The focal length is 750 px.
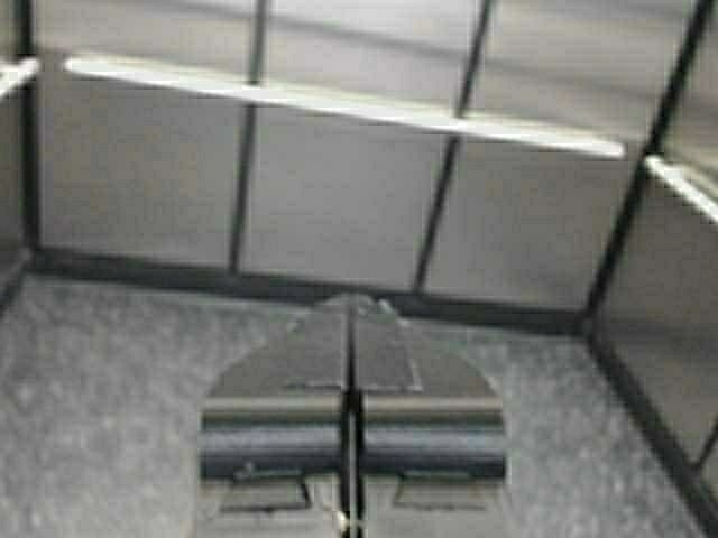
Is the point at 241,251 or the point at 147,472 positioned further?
the point at 241,251

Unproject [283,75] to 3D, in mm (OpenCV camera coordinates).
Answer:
(-197, -544, 1875)

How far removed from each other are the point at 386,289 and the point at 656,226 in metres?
0.767

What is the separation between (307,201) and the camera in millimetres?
2048

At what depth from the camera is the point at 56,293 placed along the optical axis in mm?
2069

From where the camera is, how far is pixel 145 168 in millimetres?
1965

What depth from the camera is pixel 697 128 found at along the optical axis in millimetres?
1887

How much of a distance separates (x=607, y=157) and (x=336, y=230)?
779 mm

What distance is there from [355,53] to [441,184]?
0.428 m

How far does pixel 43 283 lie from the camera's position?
2095 mm

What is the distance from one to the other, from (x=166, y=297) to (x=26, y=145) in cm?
54.9

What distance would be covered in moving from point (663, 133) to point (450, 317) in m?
0.789

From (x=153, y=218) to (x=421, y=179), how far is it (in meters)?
0.740

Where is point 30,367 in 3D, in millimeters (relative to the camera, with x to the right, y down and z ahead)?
(-790, 181, 1782)

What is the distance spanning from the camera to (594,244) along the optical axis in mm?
2195

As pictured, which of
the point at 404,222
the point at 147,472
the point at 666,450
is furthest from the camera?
the point at 404,222

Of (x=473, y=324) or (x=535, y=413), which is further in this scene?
(x=473, y=324)

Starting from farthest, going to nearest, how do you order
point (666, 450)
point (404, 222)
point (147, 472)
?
point (404, 222)
point (666, 450)
point (147, 472)

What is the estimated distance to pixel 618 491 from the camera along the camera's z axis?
5.839 feet

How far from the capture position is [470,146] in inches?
79.19

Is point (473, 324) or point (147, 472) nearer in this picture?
point (147, 472)

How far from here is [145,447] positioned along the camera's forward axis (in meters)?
1.617

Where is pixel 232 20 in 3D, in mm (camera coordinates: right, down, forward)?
(-311, -656, 1801)
